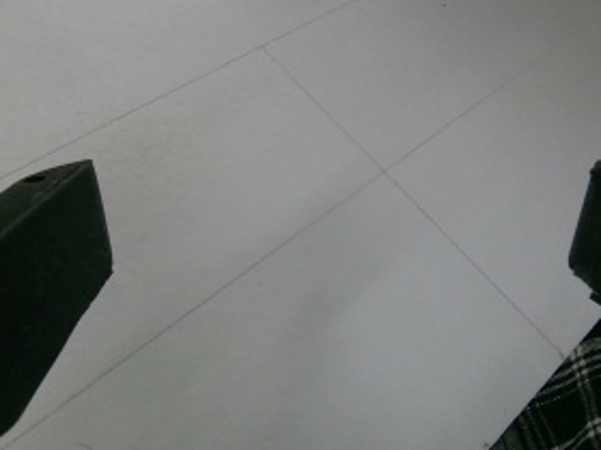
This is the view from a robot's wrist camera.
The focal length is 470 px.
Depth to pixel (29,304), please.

Approx. 2.7 inches.

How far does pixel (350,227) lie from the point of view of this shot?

Approx. 7.9 inches.

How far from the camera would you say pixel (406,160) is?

Approx. 8.7 inches.

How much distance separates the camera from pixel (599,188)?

Approx. 3.2 inches.

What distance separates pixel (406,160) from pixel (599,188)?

Approx. 5.6 inches.

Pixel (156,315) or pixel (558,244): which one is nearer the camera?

Pixel (156,315).

